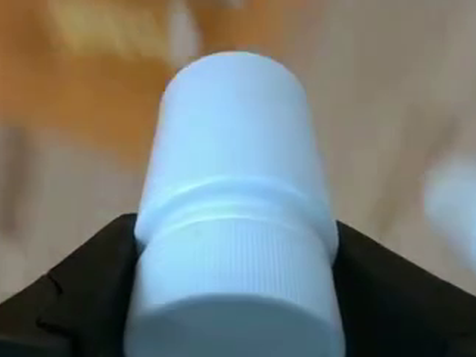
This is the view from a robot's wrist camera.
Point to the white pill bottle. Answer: 232,186
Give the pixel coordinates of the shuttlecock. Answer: I don't see a shuttlecock.
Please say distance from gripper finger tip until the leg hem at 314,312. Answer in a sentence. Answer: I don't see any leg hem in this image.
